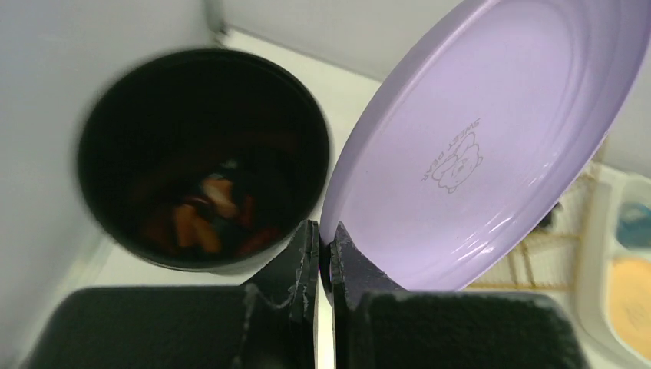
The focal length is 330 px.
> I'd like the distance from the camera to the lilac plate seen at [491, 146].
~187 millimeters
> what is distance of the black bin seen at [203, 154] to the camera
~513 millimeters
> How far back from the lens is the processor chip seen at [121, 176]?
Processor chip not found
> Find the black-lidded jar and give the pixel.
Black-lidded jar not visible
